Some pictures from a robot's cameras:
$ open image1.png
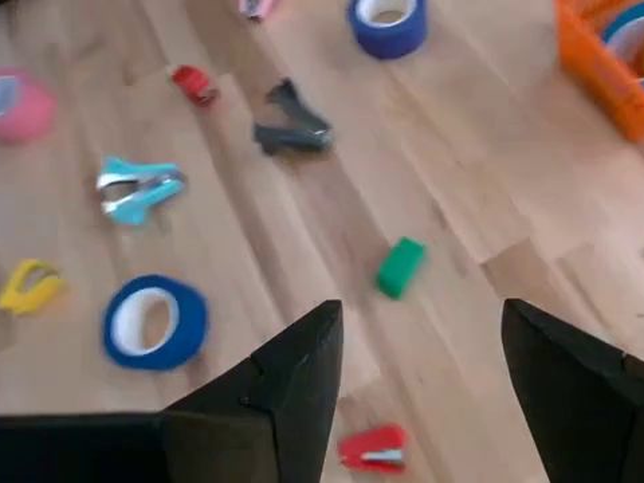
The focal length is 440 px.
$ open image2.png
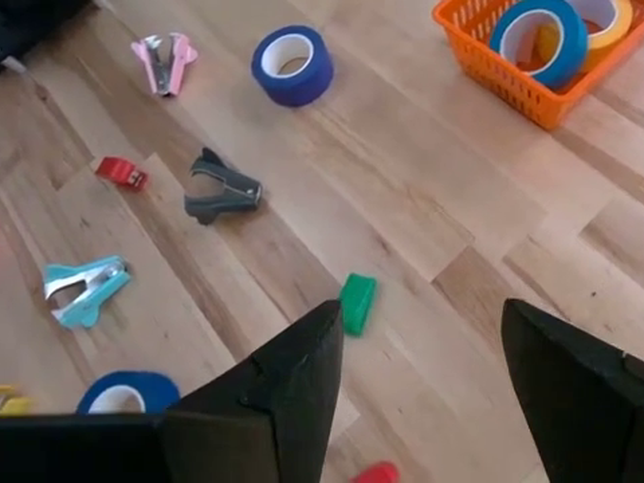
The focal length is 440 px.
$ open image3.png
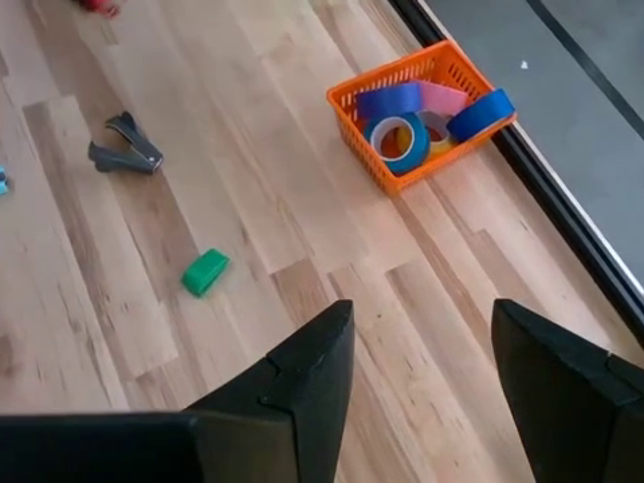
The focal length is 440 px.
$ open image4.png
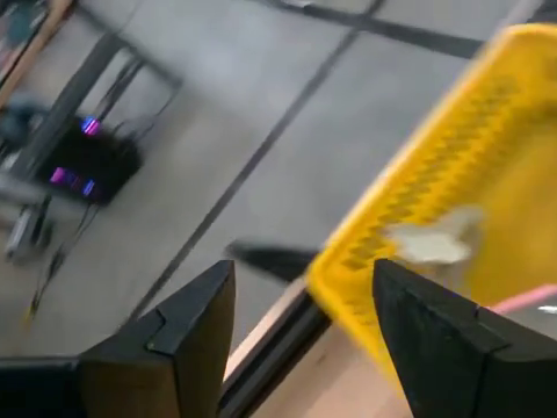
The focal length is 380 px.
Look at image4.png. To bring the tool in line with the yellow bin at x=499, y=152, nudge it right.
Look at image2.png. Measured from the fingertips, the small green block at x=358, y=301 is one hundred seventy-one millimetres away.
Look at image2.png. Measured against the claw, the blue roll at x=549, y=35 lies right.
